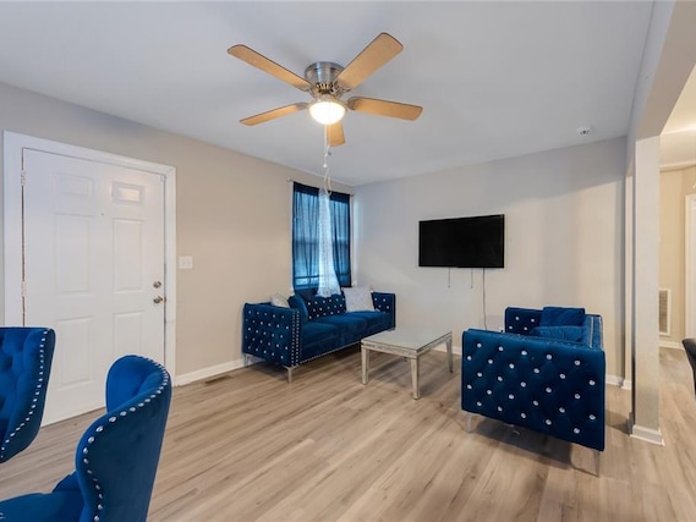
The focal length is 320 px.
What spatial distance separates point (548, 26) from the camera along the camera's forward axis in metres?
1.75

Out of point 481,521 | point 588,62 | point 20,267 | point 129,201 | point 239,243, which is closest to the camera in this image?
point 481,521

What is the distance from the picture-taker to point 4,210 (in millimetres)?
2413

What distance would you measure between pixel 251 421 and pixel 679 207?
5.94 metres

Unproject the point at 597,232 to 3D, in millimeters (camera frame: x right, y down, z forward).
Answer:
(2688, -303, 3442)

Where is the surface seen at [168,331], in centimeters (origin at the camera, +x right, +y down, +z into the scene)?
(-180, 71, 328)

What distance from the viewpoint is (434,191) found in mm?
4623

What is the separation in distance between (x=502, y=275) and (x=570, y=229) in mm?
899

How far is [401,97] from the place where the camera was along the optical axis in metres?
2.53

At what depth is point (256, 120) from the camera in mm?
2403

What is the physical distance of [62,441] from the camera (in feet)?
7.72

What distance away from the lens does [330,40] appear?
6.22 ft

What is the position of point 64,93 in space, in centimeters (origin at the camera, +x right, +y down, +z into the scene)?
(-219, -129, 254)

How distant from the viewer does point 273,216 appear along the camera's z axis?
4.26 meters

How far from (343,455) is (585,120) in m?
3.47

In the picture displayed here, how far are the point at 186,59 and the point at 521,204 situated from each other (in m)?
3.70

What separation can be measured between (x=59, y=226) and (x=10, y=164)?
516 mm

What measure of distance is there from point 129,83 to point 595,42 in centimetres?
307

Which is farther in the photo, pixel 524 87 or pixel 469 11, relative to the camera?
pixel 524 87

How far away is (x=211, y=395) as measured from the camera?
3101mm

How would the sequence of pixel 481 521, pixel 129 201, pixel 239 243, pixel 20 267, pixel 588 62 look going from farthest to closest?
1. pixel 239 243
2. pixel 129 201
3. pixel 20 267
4. pixel 588 62
5. pixel 481 521

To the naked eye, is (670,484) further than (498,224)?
No
